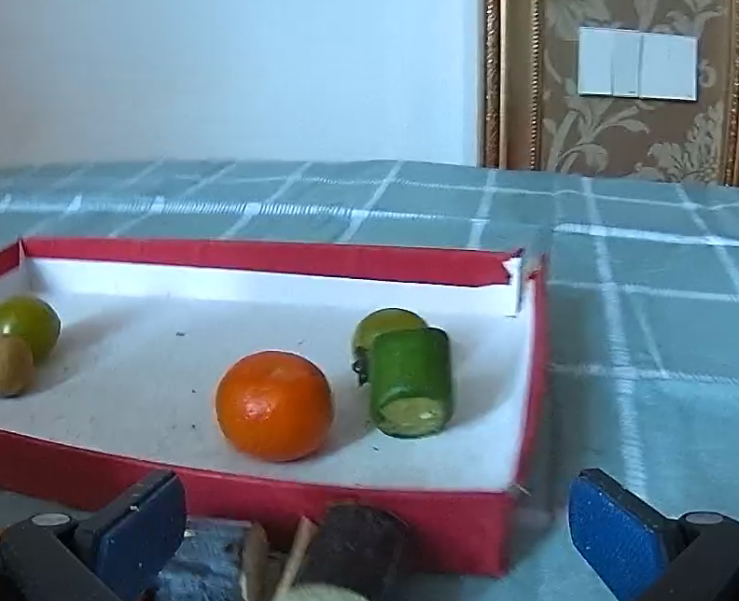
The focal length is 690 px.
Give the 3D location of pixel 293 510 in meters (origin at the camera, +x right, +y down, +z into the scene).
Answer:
(-0.022, 0.060, 0.195)

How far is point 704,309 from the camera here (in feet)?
1.20

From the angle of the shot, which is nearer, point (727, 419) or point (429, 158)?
point (727, 419)

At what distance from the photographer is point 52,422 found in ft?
0.91

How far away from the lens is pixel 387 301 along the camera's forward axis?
363mm

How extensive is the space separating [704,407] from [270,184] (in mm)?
447

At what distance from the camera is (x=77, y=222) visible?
0.54m

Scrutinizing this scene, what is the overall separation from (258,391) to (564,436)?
120 mm

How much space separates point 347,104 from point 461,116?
0.16 meters

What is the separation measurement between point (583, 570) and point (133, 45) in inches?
35.36

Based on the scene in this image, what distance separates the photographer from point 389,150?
946 mm

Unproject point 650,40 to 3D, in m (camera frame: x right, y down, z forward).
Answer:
(0.365, -0.340, 0.813)

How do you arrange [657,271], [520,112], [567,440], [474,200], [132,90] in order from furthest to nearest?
1. [132,90]
2. [520,112]
3. [474,200]
4. [657,271]
5. [567,440]

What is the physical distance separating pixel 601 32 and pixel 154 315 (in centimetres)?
69.6

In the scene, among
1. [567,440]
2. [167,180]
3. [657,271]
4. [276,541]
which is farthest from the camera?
[167,180]

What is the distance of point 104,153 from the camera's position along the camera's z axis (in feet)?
3.07

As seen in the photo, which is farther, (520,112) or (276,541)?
(520,112)

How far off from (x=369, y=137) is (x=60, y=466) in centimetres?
78.2

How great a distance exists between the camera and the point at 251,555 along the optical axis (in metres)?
0.17

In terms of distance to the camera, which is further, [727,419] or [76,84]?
[76,84]

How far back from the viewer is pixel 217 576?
164mm

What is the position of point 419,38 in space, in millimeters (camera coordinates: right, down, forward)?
(66, -350, 887)

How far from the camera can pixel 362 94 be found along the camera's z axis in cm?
91.4
